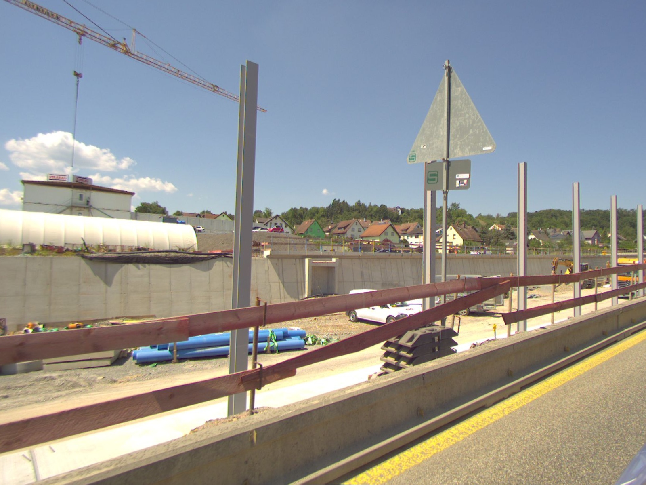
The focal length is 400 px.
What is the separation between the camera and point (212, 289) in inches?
1113

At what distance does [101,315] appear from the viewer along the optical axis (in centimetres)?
2388

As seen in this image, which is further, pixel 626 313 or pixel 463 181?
pixel 626 313

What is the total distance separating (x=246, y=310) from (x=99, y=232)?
32850mm

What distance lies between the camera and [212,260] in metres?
28.7

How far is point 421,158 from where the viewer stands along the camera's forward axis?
4.90 meters

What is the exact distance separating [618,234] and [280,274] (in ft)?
72.8

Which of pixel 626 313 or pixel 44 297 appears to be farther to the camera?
pixel 44 297

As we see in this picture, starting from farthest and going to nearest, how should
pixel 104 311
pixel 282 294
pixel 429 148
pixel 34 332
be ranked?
pixel 282 294 > pixel 104 311 > pixel 34 332 > pixel 429 148

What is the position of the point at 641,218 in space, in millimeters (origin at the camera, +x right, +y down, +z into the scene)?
(18315, -1325, 22160)

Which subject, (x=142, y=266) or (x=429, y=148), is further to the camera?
(x=142, y=266)

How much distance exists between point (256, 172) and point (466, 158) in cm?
342

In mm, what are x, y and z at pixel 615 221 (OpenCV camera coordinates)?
(14439, -1010, 19050)

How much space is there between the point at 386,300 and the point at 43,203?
64124 mm

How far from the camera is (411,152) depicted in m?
5.02

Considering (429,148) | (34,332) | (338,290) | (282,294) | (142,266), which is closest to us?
(429,148)

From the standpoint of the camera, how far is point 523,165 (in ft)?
42.4

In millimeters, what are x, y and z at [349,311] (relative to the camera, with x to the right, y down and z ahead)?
(1611, 3967, 23959)

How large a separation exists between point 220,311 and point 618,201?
24402 mm

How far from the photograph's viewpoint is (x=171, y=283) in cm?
2669

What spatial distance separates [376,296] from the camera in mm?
22492

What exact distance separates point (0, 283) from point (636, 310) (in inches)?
1045

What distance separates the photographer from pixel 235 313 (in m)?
28.9
